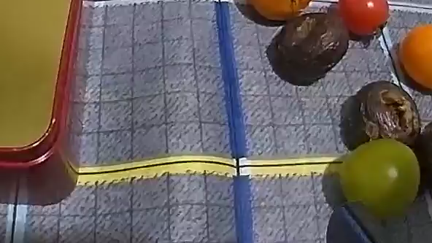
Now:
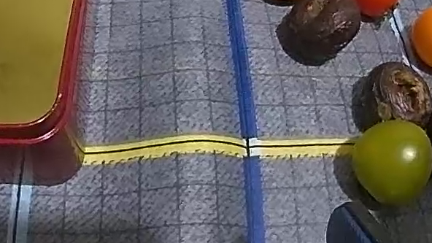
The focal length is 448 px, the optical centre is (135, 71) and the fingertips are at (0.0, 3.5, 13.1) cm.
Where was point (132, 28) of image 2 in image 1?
[124, 51]
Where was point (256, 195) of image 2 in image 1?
[245, 214]
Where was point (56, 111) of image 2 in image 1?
[50, 135]
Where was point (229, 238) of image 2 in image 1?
out of view
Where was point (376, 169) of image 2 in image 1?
[362, 188]
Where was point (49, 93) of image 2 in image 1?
[44, 118]
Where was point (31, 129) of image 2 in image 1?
[25, 153]
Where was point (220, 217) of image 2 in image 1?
[210, 235]
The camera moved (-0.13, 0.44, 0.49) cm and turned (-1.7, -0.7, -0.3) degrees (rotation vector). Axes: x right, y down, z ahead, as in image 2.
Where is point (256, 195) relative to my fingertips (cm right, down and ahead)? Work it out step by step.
In image 1: (245, 214)
Lens distortion: too large to triangulate
Estimated depth ≈ 18.2 cm
Right of the camera ≈ 5.2 cm
Down from the camera ≈ 5.3 cm
From the fingertips = (right, down, depth) - fingertips = (5.2, 5.3, 18.2) - (0.0, 3.5, 13.1) = (5.2, 1.8, 5.1) cm
Between the fingers? no
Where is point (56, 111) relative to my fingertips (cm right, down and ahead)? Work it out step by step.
In image 1: (50, 135)
Lens distortion: too large to triangulate
Estimated depth ≈ 15.4 cm
Right of the camera = (x - centre x) · depth / focal length = (56 - 135) · 15.4 / 448 = -2.7 cm
Down from the camera = (y - centre y) · depth / focal length = (111 - 71) · 15.4 / 448 = 1.4 cm
From the fingertips = (right, down, depth) - fingertips = (-2.7, 1.4, 15.4) - (0.0, 3.5, 13.1) = (-2.7, -2.1, 2.3) cm
Between the fingers? no
